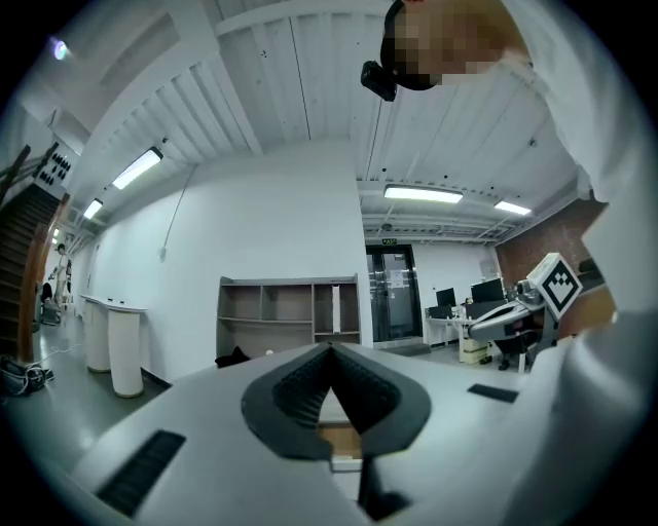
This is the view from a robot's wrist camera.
Is the point at (267, 279) less than 200 centimetres away from where the picture was taken?
Answer: yes
What distance separates the point at (333, 264) from the camera? Tell me briefly.
Answer: From where the picture was taken, the point at (333, 264) is about 105 centimetres away.
Measured from the camera, is the point at (318, 178) farther than the point at (379, 293)?
Answer: no
What's the range from the camera to the point at (396, 171)? Tell me briefly.
Answer: From where the picture was taken, the point at (396, 171) is about 192 centimetres away.
